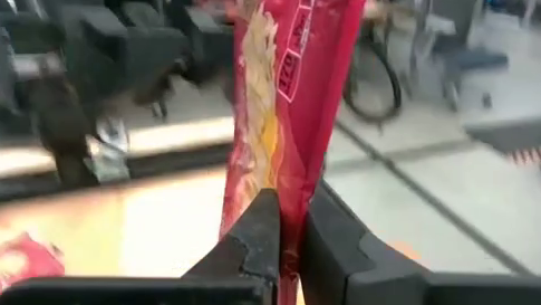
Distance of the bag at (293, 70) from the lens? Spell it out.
ninety-two millimetres
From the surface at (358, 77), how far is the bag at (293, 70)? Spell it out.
three thousand six hundred seventeen millimetres
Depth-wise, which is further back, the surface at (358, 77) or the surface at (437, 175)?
the surface at (358, 77)
